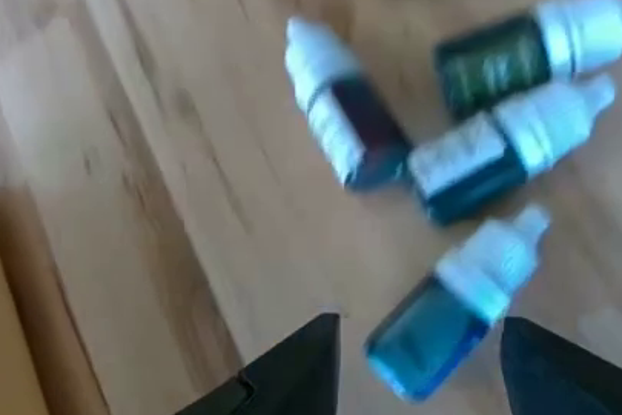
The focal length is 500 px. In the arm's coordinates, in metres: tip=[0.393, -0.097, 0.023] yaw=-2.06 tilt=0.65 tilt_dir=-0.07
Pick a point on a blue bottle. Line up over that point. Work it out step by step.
Blue bottle: at (446, 312)
Spot straight below the gripper: (429, 341)
Gap right in the image ≈ 0.004 m
Gap up in the image ≈ 0.005 m
Image right, in the arm's axes = (cos(yaw), sin(yaw)) = (cos(-2.06), sin(-2.06)) = (-0.470, -0.883)
Image up, in the arm's axes = (-sin(yaw), cos(yaw)) = (0.883, -0.470)
Move = gap right · image right + gap up · image up = 0.004 · (-0.470, -0.883) + 0.005 · (0.883, -0.470) = (0.003, -0.006) m
Target = tip + move = (0.393, -0.097) + (0.003, -0.006) = (0.396, -0.103) m
Length of the move = √(0.003² + (-0.006)²) = 0.007 m
Lined up before the move (within 0.02 m)? 0.007 < 0.02, so yes
